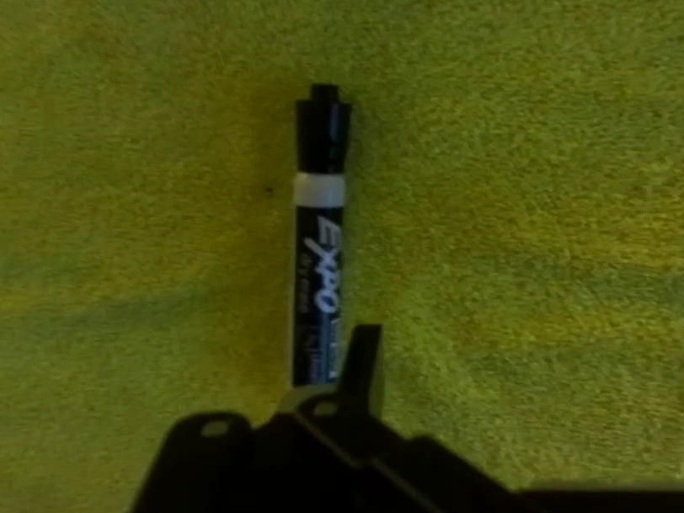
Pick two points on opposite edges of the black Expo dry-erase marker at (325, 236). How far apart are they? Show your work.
Physical size ≈ 1.6 cm
Endpoints: (294, 235), (343, 237)
Size in the image = √((343 - 294)² + (237 - 235)²) = 49 px
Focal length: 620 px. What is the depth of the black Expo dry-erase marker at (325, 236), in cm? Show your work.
Depth = focal length · physical size / size in the image = 620 · 1.6 / 49 = 20.2 cm
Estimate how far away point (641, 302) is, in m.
0.209
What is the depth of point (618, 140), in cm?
19.8
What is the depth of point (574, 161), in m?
0.202
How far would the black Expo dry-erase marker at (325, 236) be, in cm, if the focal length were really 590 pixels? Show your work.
Depth = focal length · physical size / size in the image = 590 · 1.6 / 49 = 19.3 cm
